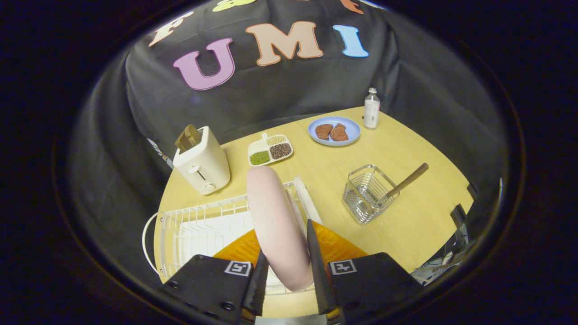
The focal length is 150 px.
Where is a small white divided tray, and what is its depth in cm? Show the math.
Position in the image: (270, 150)
Endpoints: (247, 154), (288, 141)
Size in the image = sqrt((288 - 247)^2 + (154 - 141)^2) = 43 px
Physical size ≈ 16.8 cm
Distance from the camera = focal length * physical size / size in the image = 150 * 16.8 / 43 = 58.6 cm
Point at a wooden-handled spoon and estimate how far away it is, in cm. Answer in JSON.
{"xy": [406, 181], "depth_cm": 20.6}
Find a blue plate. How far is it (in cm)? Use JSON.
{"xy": [330, 142], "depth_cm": 49.8}
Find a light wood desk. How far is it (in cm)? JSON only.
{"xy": [406, 225], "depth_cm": 24.6}
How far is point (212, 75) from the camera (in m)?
0.466
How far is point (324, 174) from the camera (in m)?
0.429
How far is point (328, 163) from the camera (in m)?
0.460
